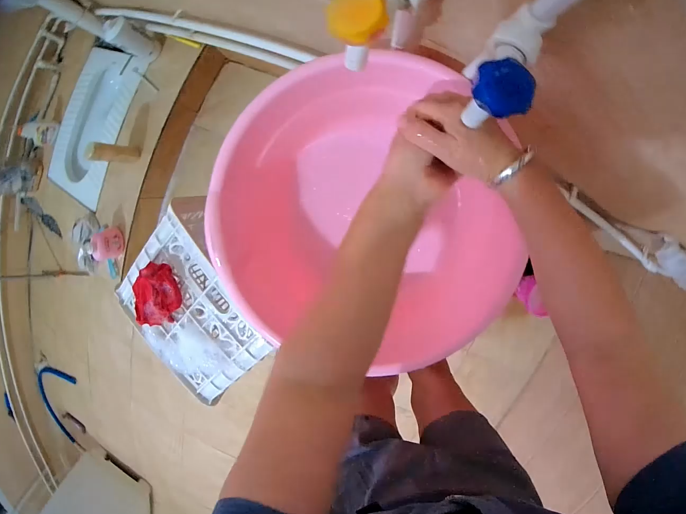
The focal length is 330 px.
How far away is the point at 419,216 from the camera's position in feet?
0.91

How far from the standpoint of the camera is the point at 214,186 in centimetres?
37.6

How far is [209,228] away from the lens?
14.80 inches

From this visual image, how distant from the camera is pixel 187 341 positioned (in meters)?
0.58

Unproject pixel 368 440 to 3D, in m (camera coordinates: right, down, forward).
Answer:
(0.028, 0.299, 0.474)

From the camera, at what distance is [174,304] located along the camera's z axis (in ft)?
1.77

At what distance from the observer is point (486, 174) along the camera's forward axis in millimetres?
249

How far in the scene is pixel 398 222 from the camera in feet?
0.88

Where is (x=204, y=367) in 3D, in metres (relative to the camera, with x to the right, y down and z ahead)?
(-0.288, 0.212, 0.586)

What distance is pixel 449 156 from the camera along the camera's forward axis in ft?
0.83

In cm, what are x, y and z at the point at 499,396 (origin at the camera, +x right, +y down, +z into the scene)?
(60.1, 56.7, 110.3)

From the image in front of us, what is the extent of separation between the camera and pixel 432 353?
410 millimetres
